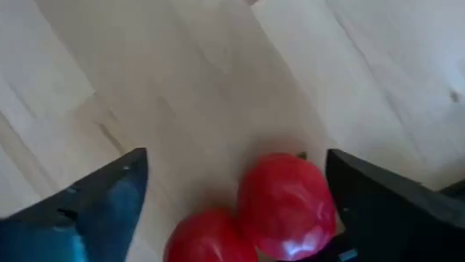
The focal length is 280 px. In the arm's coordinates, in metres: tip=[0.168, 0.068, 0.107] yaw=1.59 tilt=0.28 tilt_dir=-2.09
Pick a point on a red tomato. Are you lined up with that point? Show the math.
Red tomato: pixel (207, 247)
Where the gripper would land: (266, 106)
Gap right in the image ≈ -0.032 m
Gap up in the image ≈ -0.087 m
Image right, in the arm's axes = (cos(yaw), sin(yaw)) = (cos(1.59), sin(1.59)) = (-0.019, 1.000)
Image up, in the arm's axes = (-sin(yaw), cos(yaw)) = (-1.000, -0.019)
Move = gap right × image right + gap up × image up = -0.032 × (-0.019, 1.000) + (-0.087) × (-1.000, -0.019) = (0.088, -0.030) m
Target = tip + move = (0.168, 0.068) + (0.088, -0.030) = (0.256, 0.038) m
Distance to move = √(0.088² + (-0.030)²) = 0.093 m
Lined up (within 0.02 m)? 0.093 ≥ 0.02, so no
